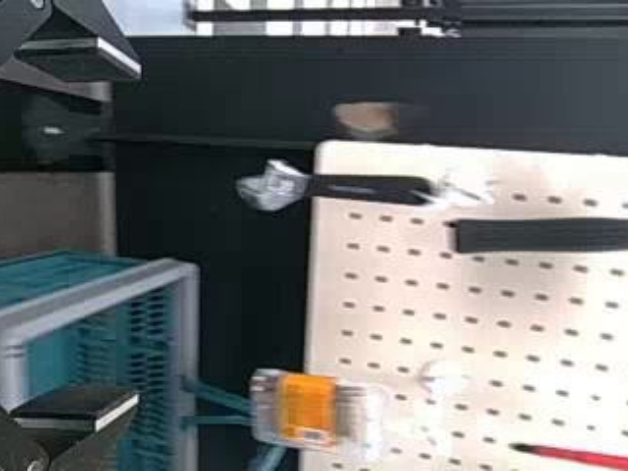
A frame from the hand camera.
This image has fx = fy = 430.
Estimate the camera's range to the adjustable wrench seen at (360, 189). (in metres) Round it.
approx. 0.34 metres

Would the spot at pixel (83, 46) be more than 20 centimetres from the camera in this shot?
no

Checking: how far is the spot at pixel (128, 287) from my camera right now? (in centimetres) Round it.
approx. 34 centimetres

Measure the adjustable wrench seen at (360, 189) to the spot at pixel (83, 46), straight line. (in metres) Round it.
approx. 0.24 metres

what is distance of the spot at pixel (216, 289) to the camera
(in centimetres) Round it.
approx. 50 centimetres

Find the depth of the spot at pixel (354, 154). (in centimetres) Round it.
approx. 40 centimetres

